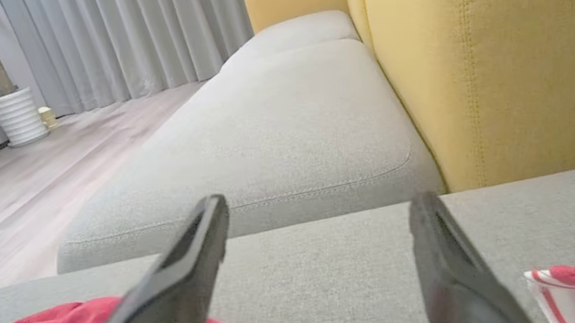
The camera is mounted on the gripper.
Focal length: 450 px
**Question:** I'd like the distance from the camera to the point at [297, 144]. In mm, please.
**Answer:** 667 millimetres, roughly.

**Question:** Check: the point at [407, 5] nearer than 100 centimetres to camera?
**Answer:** yes

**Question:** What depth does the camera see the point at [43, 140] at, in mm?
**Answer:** Depth: 3358 millimetres.

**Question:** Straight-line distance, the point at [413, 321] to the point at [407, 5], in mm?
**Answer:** My estimate is 509 millimetres.

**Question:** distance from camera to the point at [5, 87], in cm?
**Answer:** Somewhere near 344.7 centimetres.

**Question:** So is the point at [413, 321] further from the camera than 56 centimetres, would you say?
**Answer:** no

